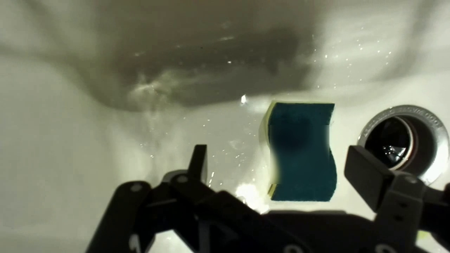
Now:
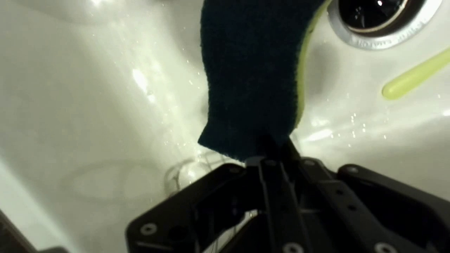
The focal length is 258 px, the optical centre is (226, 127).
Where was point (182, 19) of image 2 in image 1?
[222, 126]
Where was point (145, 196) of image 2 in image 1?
out of view
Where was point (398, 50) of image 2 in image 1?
hidden
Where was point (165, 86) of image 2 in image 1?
hidden
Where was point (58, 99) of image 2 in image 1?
[71, 194]
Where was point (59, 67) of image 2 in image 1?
[82, 153]
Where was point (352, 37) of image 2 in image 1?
hidden
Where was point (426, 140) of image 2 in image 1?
out of view
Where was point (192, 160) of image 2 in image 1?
out of view
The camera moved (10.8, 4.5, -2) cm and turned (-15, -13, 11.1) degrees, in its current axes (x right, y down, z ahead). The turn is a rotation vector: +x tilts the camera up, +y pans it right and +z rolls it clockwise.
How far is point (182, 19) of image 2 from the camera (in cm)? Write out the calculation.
Same point in image 1: (222, 126)
Lens distortion: small
With the camera's turn undone = (222, 126) rotated by (15, 13, -11.1) degrees = (275, 51)
Shift in x = 275 - 182 = 93 px
Pixels from centre = 275 - 226 = 49 px
Depth = (focal length * move right - pixels from centre * move ahead) / shift = (258 * 10.8 - 49 * (-2)) / 93 = (2786.4 - (-98)) / 93 = 2884.4 / 93 = 31.0 cm
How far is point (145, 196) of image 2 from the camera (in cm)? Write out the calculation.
Same point in image 1: out of view, so can't triangulate
Estimated depth ~ 34.3 cm
